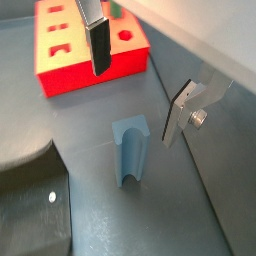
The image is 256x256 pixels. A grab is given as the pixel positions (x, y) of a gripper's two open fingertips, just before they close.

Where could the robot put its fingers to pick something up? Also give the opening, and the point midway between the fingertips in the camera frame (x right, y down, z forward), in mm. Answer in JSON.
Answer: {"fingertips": [[96, 157], [160, 137]], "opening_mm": 84, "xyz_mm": [5, 18, 198]}

